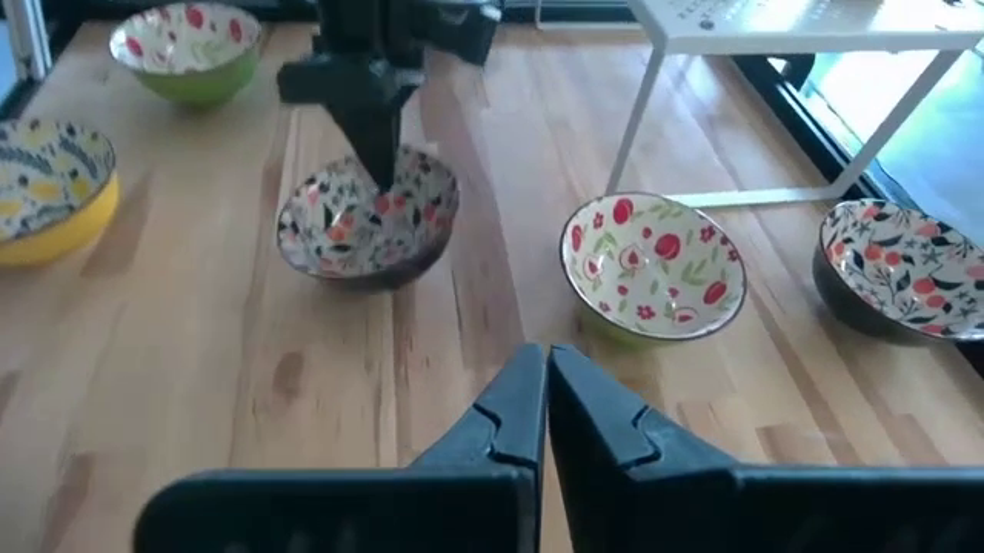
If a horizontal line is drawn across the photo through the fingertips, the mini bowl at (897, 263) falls above it.
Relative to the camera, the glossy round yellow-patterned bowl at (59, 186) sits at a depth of 36.7 cm.
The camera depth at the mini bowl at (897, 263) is 38.1 cm.
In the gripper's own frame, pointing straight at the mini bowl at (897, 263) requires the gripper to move down.
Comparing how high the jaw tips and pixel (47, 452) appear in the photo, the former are higher.
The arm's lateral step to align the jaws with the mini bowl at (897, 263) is 29.5 cm to the right.
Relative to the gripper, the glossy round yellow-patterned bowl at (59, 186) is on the left.
